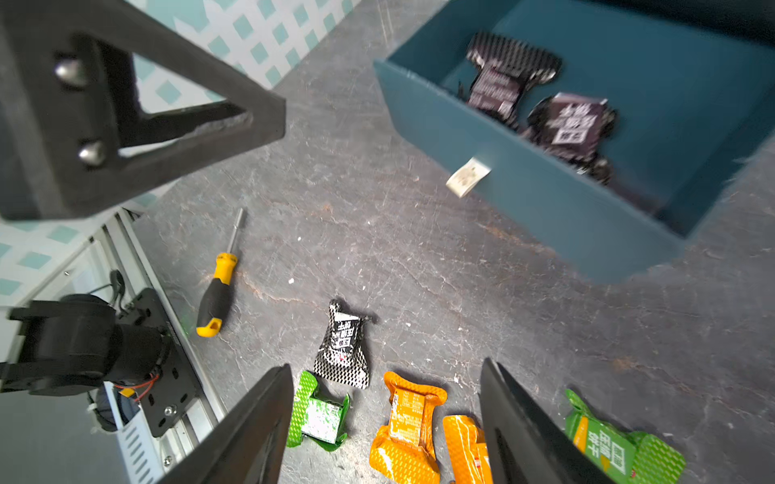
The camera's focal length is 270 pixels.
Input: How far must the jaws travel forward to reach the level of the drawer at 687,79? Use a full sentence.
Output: Along the tool axis, the drawer at 687,79 sits beyond the tool tip by 145 mm.
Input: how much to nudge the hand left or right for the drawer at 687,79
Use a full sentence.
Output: The lateral shift required before the jaws line up with the drawer at 687,79 is 204 mm right.
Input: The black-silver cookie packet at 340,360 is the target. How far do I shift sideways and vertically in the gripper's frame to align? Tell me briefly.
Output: Go 49 mm left and 174 mm down.
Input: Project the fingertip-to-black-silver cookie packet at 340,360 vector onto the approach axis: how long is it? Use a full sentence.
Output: Only counting the approach direction, the black-silver cookie packet at 340,360 is forward of the fingertip plane by 158 mm.
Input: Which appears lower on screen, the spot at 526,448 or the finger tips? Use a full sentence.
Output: The spot at 526,448 is lower in the picture.
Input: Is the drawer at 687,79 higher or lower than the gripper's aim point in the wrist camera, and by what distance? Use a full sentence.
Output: For the arm to point straight at the drawer at 687,79, its up/down shift in the gripper's own frame is 93 mm up.
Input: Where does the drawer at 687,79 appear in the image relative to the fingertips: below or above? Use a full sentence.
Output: The drawer at 687,79 appears above the fingertips in the image.
